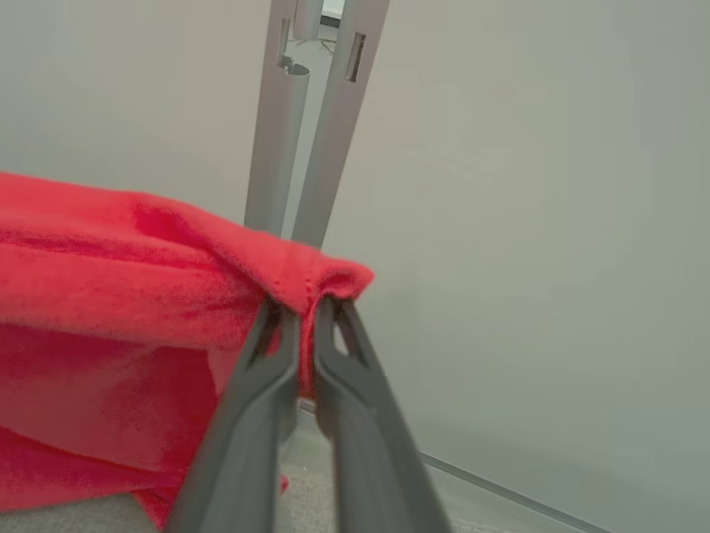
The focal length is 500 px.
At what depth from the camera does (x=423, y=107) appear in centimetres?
39.3

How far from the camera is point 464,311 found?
0.502 meters

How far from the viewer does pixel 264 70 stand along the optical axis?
379mm

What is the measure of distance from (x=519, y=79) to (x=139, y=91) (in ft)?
0.971

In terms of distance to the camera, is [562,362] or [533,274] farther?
[562,362]

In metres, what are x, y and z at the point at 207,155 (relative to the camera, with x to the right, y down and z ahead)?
(-0.128, -0.097, 0.420)

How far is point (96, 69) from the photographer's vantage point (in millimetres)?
377

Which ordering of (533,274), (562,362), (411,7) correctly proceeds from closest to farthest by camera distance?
(411,7)
(533,274)
(562,362)

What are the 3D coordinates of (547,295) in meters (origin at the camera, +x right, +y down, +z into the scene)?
(0.175, 0.026, 0.487)

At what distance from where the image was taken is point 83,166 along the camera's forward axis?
427 millimetres

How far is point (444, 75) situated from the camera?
0.378 metres

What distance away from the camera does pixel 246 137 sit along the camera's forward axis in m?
0.411

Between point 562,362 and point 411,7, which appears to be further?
point 562,362

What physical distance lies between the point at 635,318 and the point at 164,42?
0.475 meters

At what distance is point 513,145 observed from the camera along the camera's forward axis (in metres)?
0.406

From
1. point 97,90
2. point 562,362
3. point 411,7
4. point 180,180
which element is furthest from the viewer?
point 562,362

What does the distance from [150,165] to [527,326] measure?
0.385 m

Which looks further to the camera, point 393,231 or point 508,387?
point 508,387

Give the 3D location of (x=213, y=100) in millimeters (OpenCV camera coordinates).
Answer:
(-115, -135, 392)

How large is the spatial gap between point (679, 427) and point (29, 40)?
70.5 cm

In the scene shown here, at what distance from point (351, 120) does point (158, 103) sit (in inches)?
6.34

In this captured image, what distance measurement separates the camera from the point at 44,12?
352mm

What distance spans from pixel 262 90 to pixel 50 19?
0.580 ft
